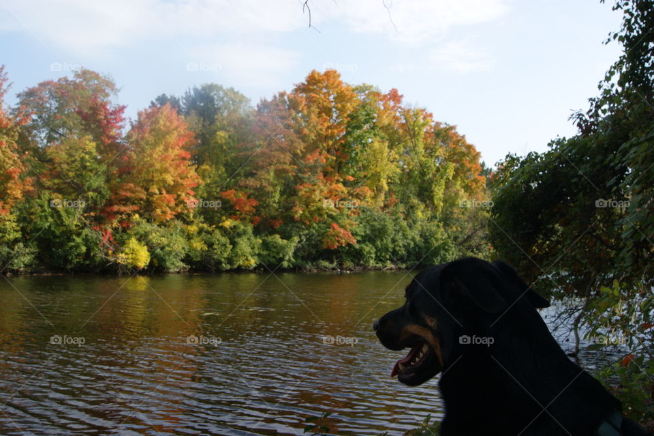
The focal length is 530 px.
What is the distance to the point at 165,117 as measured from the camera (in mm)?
29438

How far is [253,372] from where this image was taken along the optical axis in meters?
9.27

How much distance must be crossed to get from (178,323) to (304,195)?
19745 millimetres

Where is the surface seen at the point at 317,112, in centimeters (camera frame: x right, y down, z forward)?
(-64, -683, 3419)

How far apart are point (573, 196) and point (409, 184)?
108 feet

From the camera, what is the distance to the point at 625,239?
620 centimetres

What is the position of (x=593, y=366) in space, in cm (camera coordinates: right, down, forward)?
(485, 270, 958)

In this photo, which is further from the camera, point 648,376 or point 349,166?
point 349,166

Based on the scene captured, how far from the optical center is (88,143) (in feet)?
90.3

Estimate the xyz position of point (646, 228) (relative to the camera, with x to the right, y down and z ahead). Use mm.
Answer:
(3370, 115, 5531)

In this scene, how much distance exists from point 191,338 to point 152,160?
18.2 metres

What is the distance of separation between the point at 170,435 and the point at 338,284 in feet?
62.6

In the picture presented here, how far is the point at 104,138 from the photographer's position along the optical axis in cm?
2848

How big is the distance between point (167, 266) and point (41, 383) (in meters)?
20.5

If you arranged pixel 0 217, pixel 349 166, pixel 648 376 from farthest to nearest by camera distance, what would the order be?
pixel 349 166
pixel 0 217
pixel 648 376

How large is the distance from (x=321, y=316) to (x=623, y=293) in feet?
30.4

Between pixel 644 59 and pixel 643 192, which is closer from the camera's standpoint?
pixel 643 192

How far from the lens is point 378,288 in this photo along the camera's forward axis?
23562mm

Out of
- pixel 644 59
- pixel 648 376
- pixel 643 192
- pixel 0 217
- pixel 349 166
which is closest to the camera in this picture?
pixel 648 376

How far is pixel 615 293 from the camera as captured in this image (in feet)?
13.2

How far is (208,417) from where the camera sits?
7.09 meters

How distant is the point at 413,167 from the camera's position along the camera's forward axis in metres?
41.9
